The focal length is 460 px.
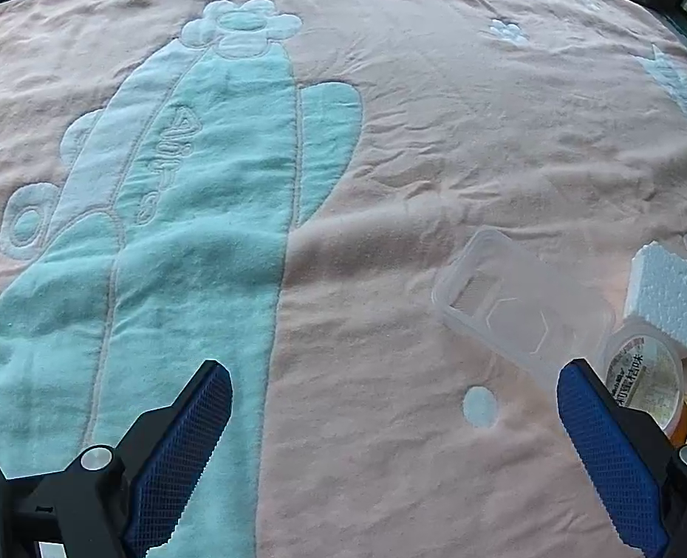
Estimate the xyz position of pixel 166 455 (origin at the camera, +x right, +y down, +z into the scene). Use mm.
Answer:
(-37, 36, 83)

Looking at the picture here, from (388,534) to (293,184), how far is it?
19.3 centimetres

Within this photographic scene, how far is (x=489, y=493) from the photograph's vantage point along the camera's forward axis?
191mm

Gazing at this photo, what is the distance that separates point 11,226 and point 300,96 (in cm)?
21.3

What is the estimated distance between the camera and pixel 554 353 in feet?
0.746

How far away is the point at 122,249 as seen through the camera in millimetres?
227

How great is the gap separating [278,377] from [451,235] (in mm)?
126

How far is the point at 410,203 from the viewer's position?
0.262 meters

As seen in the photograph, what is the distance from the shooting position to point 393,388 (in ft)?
0.696

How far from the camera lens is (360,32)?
34.1 cm

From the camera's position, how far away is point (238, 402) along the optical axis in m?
0.201

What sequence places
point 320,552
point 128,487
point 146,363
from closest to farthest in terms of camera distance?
point 128,487
point 320,552
point 146,363

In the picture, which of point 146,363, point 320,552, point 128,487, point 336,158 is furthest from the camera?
point 336,158

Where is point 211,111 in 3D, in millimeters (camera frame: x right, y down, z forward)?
(-90, -109, 281)

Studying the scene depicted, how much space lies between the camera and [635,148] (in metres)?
0.322

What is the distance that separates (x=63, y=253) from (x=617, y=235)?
1.151 feet

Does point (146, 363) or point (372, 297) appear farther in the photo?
point (372, 297)

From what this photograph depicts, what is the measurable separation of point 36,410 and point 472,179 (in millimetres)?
287

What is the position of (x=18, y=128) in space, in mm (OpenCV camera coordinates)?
(-240, -102, 255)

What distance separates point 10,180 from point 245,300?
0.187 meters

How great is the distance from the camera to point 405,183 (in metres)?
0.270

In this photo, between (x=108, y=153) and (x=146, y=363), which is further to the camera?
(x=108, y=153)

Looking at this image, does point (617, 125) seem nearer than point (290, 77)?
No
